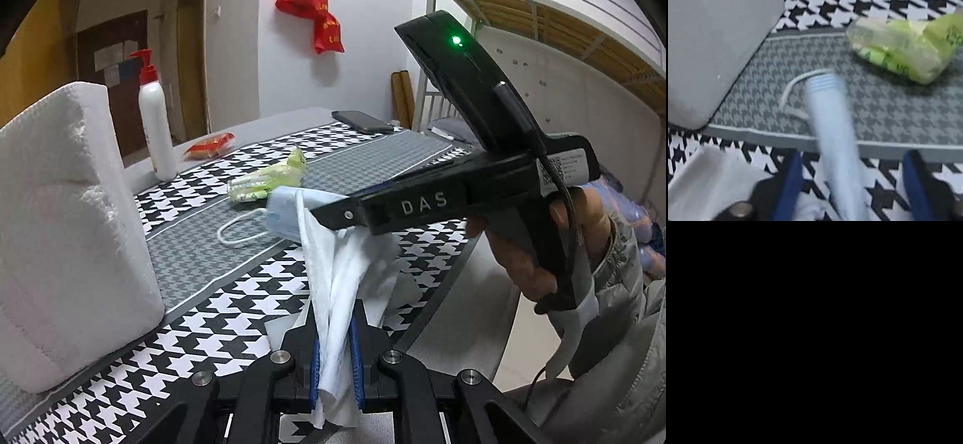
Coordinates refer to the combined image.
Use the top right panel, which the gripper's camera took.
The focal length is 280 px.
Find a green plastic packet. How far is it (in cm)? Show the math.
Position in the image: (910, 47)
Edges: (910, 20), (915, 82)
Size in the image = √((915 − 910)² + (82 − 20)²) = 62 px
Real size ≈ 4.0 cm
Distance = focal length × real size ÷ size in the image = 280 × 4.0 ÷ 62 = 18.1 cm
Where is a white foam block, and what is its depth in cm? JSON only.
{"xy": [669, 2], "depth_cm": 16.0}
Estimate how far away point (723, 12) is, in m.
0.21
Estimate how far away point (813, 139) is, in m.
0.18
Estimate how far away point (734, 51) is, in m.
0.23
